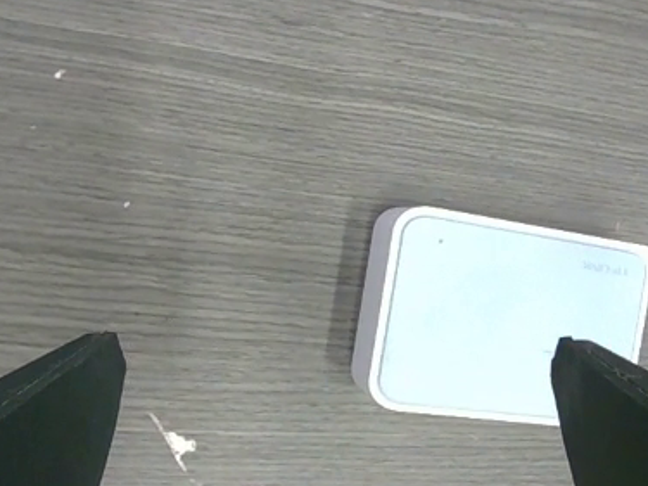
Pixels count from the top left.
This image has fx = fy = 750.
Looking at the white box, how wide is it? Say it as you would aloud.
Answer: Seven centimetres.
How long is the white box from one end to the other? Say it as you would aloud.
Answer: Ten centimetres.
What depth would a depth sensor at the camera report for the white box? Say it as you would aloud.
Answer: Twenty-six centimetres.
